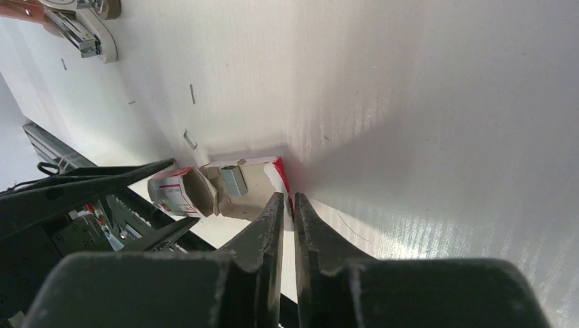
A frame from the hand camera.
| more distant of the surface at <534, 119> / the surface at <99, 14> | The surface at <99, 14>. |
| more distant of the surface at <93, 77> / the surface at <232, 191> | The surface at <93, 77>. |
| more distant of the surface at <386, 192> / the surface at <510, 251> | The surface at <386, 192>. |
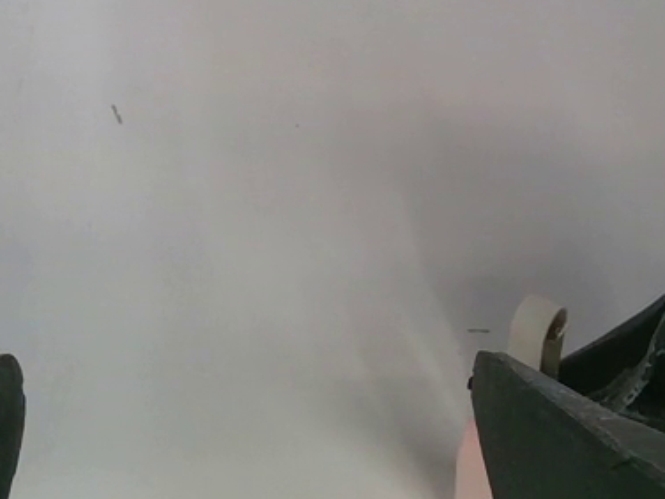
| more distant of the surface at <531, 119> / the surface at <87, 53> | The surface at <531, 119>. |
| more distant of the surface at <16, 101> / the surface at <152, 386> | The surface at <16, 101>. |
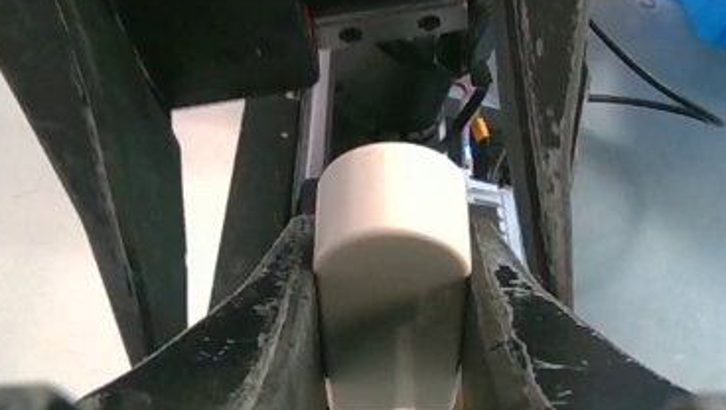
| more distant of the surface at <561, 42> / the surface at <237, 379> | The surface at <561, 42>. |
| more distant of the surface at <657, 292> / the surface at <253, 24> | The surface at <657, 292>. |
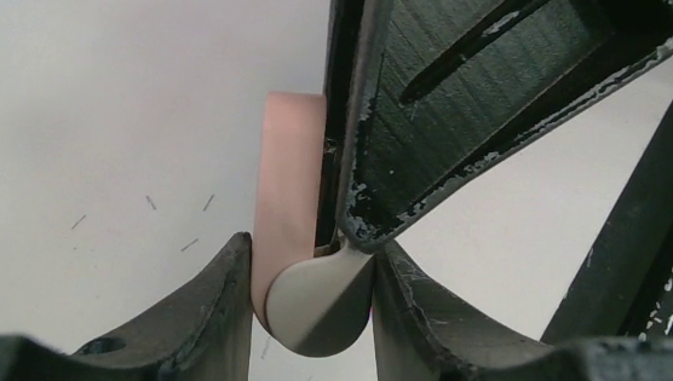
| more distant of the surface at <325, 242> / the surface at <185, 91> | The surface at <185, 91>. |
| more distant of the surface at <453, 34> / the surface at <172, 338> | The surface at <453, 34>. |
